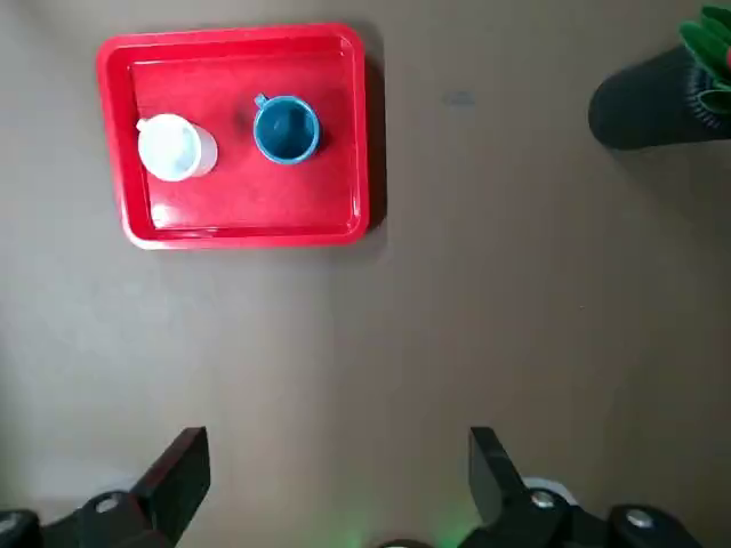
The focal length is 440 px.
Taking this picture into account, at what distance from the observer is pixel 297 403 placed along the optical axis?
0.663m

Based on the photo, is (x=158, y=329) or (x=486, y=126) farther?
(x=158, y=329)

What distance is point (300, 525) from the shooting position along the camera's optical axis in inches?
28.02

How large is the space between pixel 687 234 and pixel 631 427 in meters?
0.286

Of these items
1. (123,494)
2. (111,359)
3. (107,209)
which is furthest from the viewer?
(111,359)

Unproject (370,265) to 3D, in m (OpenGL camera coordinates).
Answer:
(0.005, 0.015, -0.611)

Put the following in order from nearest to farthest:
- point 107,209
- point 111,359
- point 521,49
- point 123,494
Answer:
1. point 123,494
2. point 521,49
3. point 107,209
4. point 111,359

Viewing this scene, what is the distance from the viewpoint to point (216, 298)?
2.081ft

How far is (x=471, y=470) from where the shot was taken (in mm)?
136

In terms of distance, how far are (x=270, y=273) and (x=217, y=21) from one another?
1.081 feet

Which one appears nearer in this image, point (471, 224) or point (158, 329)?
point (471, 224)

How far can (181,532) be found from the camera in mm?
115

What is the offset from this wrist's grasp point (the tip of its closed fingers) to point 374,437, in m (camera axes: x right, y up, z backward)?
(0.019, -0.191, -0.513)

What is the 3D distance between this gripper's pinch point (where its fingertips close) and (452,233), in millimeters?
469

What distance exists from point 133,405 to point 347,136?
20.55 inches

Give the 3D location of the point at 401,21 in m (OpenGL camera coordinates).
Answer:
(0.042, 0.314, -0.540)

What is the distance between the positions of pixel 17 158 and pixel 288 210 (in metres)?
0.383

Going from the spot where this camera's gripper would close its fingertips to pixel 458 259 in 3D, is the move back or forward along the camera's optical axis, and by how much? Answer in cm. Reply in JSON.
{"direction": "forward", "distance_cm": 44.6}

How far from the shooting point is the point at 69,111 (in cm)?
58.8

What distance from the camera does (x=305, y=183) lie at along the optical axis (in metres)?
0.589

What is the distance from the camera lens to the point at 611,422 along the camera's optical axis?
25.26 inches

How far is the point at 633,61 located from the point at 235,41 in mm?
483

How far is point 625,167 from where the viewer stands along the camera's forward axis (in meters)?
0.563

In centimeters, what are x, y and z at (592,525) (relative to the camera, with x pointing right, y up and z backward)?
(4.9, -5.4, -9.5)

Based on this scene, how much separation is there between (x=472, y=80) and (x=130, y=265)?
52.9 cm

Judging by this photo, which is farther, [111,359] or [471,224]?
[111,359]

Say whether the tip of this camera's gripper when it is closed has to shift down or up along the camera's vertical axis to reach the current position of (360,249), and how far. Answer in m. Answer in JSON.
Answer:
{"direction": "up", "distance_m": 0.091}
